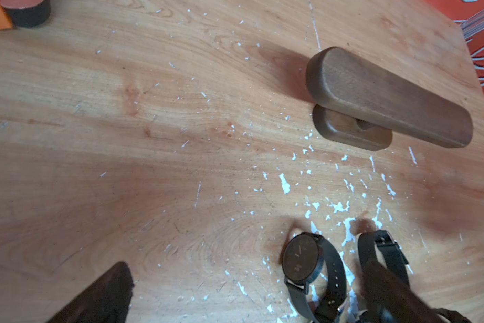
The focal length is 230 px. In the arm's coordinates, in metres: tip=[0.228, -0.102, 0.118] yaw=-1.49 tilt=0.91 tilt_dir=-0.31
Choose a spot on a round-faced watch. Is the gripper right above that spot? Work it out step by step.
Round-faced watch: pixel (302, 259)
Where the gripper would land: (187, 253)
Gap right in the picture ≈ 0.094 m
Gap up in the picture ≈ -0.007 m
Picture right, in the arm's axes = (cos(yaw), sin(yaw)) = (cos(-1.49), sin(-1.49)) = (0.081, -0.997)
Picture up, in the arm's axes = (-sin(yaw), cos(yaw)) = (0.997, 0.081)
Move = gap right · picture right + gap up · picture up = 0.094 · (0.081, -0.997) + (-0.007) · (0.997, 0.081) = (0.001, -0.094) m
Goal = tip + move = (0.228, -0.102) + (0.001, -0.094) = (0.229, -0.196) m
Length of the move = √(0.001² + (-0.094)²) = 0.094 m
Lined up (within 0.02 m)? 0.094 ≥ 0.02, so no
